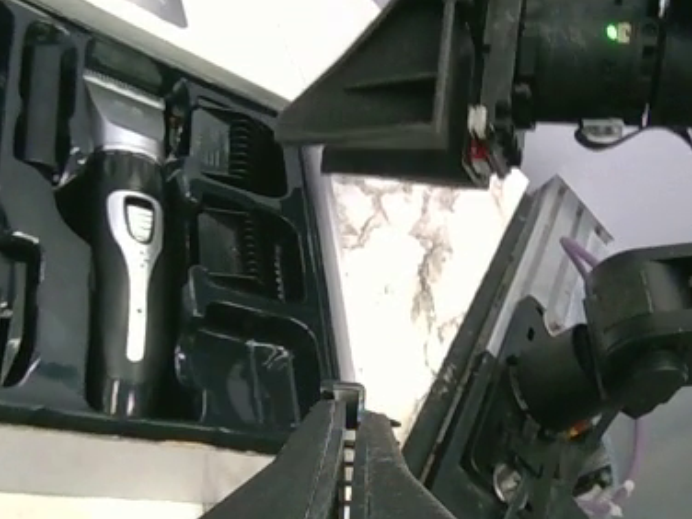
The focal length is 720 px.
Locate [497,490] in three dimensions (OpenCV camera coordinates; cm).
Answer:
(9.3, 14.2, 42.7)

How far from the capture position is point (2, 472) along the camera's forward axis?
0.251m

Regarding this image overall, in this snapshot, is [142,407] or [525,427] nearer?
[142,407]

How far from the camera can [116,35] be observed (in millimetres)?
355

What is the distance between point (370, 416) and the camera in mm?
136

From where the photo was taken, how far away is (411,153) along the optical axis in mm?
358

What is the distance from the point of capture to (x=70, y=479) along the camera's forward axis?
264 mm

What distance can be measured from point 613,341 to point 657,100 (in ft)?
0.544

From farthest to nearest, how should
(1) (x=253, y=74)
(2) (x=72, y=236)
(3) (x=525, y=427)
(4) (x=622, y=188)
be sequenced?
(4) (x=622, y=188) → (3) (x=525, y=427) → (1) (x=253, y=74) → (2) (x=72, y=236)

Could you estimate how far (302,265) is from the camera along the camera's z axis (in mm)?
353

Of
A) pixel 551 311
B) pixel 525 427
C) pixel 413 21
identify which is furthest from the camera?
pixel 551 311

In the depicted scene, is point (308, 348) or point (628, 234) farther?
point (628, 234)

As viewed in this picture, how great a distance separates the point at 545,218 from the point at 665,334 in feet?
0.995

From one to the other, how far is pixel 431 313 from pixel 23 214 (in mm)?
289

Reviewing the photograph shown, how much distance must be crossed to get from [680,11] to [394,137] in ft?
0.393

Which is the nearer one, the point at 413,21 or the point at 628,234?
the point at 413,21

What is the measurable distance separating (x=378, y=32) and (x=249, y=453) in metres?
0.180

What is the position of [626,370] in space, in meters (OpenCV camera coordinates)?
(0.166, 0.066, 0.415)

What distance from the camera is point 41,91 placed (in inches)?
12.30

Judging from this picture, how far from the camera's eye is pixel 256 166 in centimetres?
36.7

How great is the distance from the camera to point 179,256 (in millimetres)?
315

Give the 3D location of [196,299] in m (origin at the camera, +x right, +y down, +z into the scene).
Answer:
(-0.062, 0.017, 0.303)

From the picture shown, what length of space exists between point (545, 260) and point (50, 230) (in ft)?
1.532
